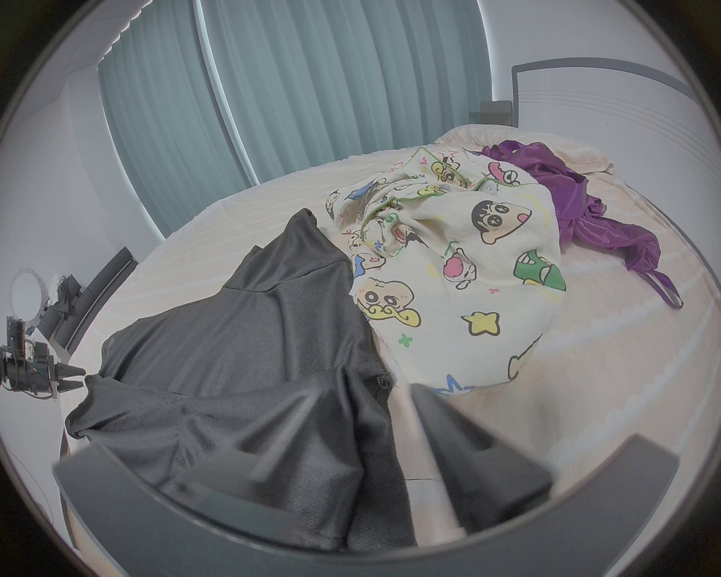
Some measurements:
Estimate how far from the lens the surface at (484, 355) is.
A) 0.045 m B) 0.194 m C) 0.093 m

C)

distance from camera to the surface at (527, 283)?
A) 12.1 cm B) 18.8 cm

A)

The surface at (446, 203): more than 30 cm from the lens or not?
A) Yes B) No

B)

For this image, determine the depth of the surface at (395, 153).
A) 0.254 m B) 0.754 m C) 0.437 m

B)

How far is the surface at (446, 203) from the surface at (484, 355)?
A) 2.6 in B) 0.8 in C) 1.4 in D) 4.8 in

D)

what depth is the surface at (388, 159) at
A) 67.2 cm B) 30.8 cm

A)

